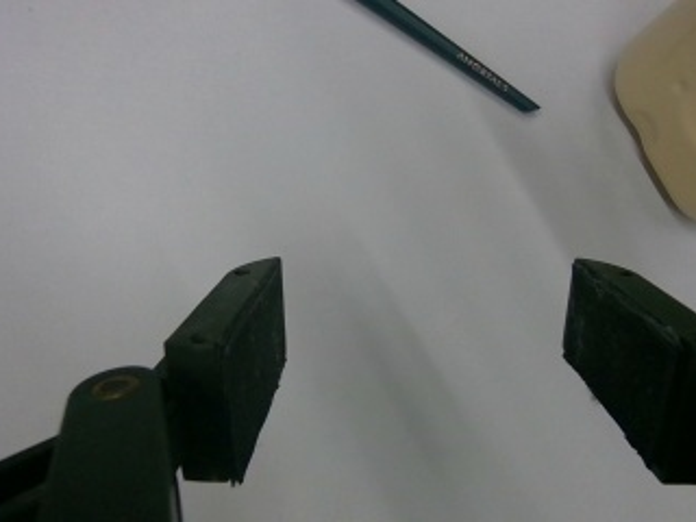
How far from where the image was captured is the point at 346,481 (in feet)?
0.545

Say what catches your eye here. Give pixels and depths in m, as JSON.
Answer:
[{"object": "handle", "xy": [457, 55], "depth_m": 0.177}]

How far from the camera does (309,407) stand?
0.168 metres

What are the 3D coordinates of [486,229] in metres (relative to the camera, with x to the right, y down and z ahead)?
(0.053, -0.012, 0.176)

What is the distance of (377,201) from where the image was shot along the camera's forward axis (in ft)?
0.574

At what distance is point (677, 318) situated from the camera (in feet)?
0.229

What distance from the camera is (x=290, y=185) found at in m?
0.174

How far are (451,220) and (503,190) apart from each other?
0.024 metres

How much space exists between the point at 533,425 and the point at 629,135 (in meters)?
0.121

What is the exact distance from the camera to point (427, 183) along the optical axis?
0.176 meters

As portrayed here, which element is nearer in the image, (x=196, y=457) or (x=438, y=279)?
(x=196, y=457)

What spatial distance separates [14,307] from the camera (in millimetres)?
165

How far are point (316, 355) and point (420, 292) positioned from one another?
0.044 metres

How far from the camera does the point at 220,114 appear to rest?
174mm

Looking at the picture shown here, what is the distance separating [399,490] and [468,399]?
41 millimetres

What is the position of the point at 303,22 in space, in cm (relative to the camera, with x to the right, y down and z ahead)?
(-1.6, -9.0, 17.9)

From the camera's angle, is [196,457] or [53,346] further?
[53,346]
